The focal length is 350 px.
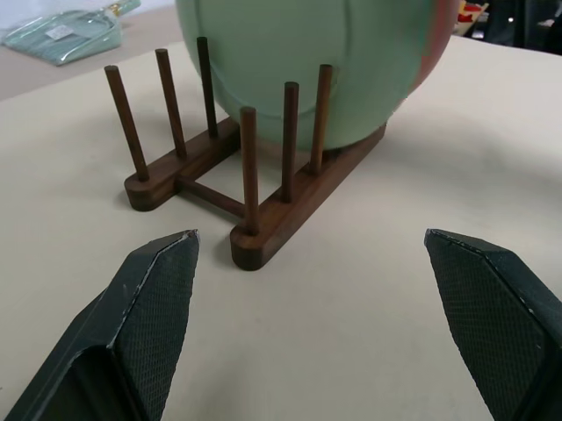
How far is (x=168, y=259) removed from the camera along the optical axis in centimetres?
8.0

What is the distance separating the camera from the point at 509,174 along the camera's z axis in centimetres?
28.9

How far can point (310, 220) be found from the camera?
0.798 ft

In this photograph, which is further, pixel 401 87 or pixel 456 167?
pixel 456 167

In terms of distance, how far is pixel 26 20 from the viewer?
51.9 centimetres

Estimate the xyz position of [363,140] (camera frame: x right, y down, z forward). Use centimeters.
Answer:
(7.1, -6.2, 29.6)

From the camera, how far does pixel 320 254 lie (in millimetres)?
218

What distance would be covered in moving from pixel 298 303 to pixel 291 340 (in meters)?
0.023

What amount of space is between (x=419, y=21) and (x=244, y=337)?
0.193m

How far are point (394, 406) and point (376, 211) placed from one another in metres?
0.135

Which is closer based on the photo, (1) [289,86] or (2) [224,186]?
(1) [289,86]

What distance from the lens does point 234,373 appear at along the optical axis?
156 mm

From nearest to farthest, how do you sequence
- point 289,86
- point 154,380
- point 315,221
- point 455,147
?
point 154,380, point 289,86, point 315,221, point 455,147

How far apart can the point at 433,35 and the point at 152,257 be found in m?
0.206

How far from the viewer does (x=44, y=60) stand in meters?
0.476

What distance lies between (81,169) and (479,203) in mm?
311

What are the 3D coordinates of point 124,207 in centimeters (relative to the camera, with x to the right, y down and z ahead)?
(-11.1, -0.4, 24.6)

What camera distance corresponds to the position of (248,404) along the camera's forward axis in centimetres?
14.5

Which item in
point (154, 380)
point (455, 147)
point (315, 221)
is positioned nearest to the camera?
point (154, 380)

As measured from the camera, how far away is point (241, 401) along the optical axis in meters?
0.145

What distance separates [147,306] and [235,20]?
0.220 m

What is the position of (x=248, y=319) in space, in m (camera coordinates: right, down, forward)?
(-0.017, 0.056, 0.181)

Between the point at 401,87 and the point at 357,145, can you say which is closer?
the point at 401,87
